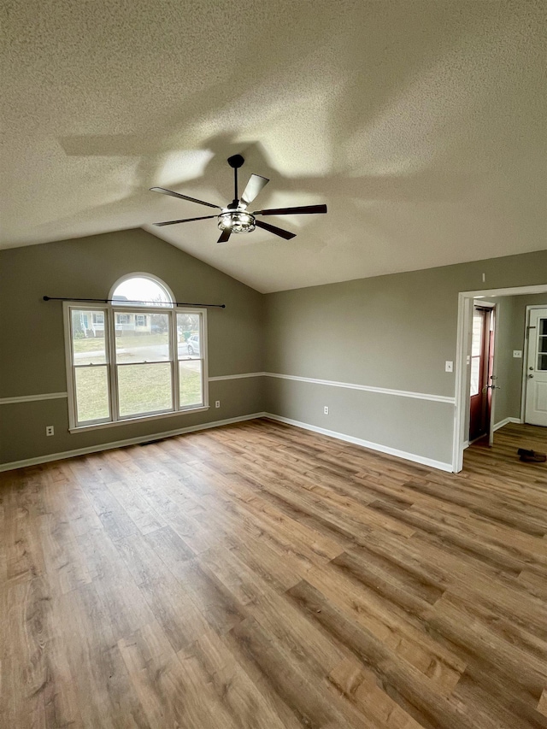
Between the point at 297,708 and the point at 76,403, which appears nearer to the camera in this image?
the point at 297,708

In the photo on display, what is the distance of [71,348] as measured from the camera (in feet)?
14.3

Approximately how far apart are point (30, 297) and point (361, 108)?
4.21 meters

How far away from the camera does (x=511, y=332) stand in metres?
5.65

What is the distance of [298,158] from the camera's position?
243 centimetres

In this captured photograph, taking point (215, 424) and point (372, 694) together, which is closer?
point (372, 694)

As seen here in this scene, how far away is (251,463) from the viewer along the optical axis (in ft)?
13.5

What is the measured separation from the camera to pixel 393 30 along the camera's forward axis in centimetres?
135

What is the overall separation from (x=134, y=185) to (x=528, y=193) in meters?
3.09

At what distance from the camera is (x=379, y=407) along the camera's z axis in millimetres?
4512

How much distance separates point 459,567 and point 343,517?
929 millimetres

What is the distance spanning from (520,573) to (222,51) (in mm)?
3455

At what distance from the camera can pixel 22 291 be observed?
397 cm

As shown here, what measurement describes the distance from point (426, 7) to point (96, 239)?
442cm

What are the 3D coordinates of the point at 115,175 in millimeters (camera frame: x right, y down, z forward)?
(-1183, -1417, 2416)

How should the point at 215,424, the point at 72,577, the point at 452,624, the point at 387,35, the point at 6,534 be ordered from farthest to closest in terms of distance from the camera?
the point at 215,424
the point at 6,534
the point at 72,577
the point at 452,624
the point at 387,35

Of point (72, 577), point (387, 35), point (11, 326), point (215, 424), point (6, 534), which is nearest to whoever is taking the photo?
point (387, 35)

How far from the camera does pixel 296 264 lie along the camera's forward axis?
4.71 metres

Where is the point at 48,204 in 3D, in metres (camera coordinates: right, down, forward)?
(-1.85, -1.32, 2.65)

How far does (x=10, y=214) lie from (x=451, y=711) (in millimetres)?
4233

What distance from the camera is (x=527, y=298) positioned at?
18.0 feet

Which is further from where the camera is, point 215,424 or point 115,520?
point 215,424

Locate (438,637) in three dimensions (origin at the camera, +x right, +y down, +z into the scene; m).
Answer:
(0.90, 1.48, 1.75)
